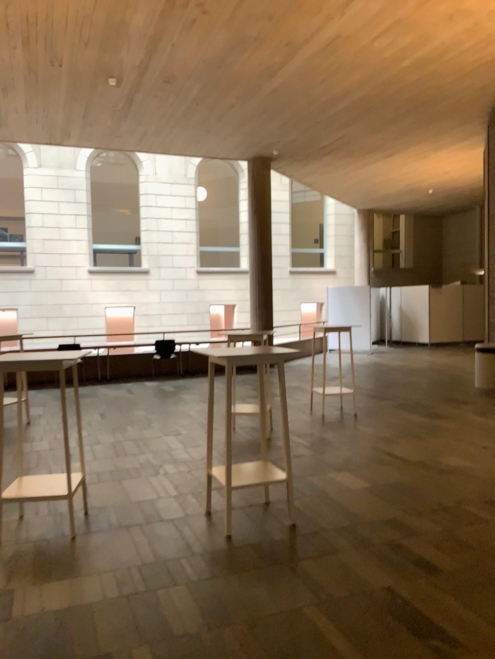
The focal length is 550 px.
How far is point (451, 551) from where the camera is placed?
3.29 m

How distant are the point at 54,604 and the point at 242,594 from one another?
0.94 meters

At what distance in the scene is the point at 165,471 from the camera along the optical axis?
4.84 meters

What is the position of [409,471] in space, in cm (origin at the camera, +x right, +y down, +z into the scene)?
(139, 124, 473)

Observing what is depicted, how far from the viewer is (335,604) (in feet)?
8.83

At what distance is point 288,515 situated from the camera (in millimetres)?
3812

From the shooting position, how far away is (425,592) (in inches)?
111

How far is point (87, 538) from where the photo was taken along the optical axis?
3510mm

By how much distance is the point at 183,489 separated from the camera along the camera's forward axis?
14.4 ft

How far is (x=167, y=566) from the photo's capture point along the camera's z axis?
3.12m

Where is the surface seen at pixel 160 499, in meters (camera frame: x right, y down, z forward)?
(-0.68, 1.31, 4.18)

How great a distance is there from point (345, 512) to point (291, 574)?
99cm

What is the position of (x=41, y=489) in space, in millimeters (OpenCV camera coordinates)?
(-1374, 1072, 3633)

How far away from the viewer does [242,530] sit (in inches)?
141
